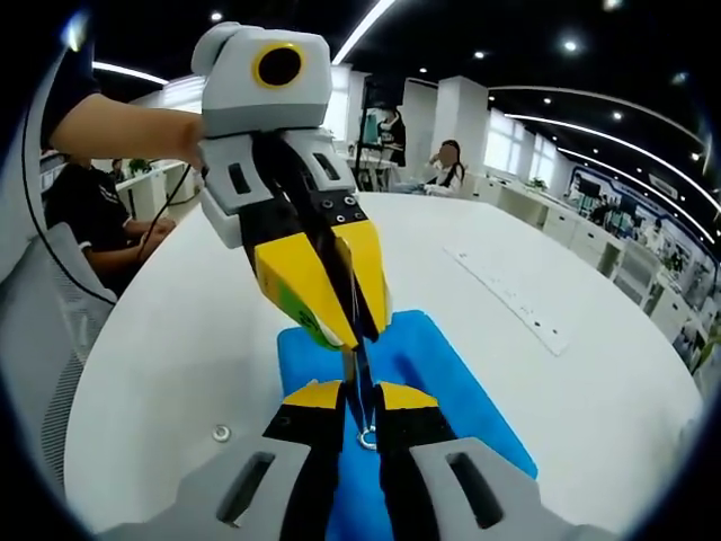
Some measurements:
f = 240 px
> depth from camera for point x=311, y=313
3.1 inches
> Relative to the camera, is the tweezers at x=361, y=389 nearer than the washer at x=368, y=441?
yep
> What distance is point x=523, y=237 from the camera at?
24.5 inches
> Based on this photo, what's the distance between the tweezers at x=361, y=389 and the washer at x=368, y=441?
3.5 inches
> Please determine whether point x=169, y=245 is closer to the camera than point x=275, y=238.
nope
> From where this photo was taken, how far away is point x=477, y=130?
131.5 inches
